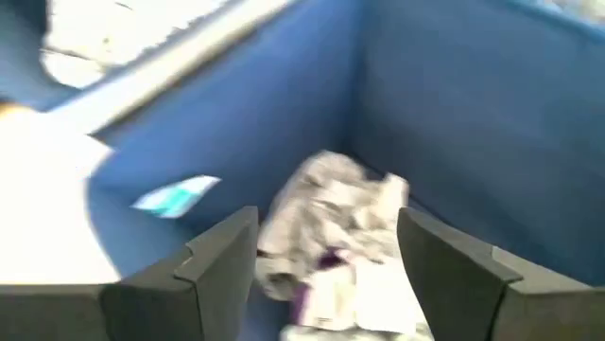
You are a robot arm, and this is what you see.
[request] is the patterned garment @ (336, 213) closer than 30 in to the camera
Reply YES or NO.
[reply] YES.
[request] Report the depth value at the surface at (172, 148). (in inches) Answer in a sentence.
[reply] It's roughly 7.5 in from the lens.
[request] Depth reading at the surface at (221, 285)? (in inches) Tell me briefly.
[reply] Depth: 2.7 in.
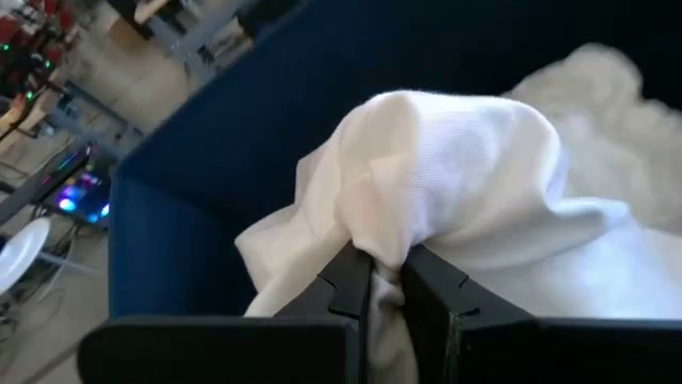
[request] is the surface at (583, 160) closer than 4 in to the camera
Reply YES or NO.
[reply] NO.
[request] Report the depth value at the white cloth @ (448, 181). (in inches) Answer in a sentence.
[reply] It's roughly 3.6 in from the lens.
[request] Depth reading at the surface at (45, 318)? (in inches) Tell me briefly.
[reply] Depth: 74.7 in.
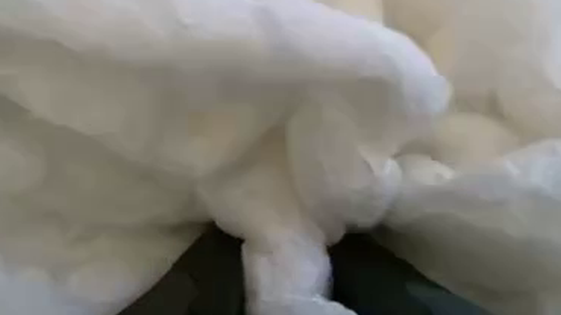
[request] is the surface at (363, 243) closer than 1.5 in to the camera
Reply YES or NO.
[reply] NO.
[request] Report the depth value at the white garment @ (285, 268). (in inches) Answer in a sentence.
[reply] It's roughly 3.2 in from the lens.
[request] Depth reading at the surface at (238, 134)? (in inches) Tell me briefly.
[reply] Depth: 3.9 in.
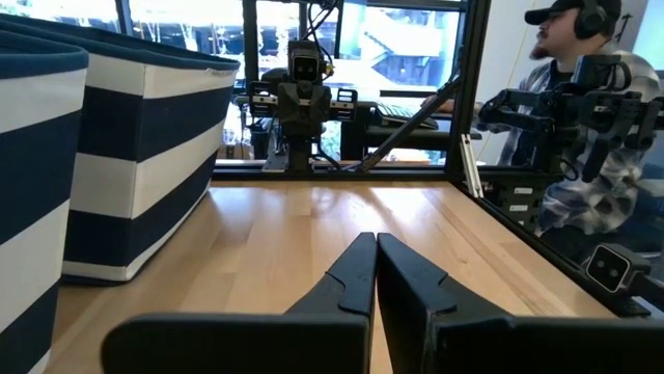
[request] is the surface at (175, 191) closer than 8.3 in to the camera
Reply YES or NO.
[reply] NO.
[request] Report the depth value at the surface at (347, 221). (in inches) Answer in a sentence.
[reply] It's roughly 21.8 in from the lens.
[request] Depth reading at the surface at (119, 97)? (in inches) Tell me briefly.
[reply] Depth: 11.7 in.
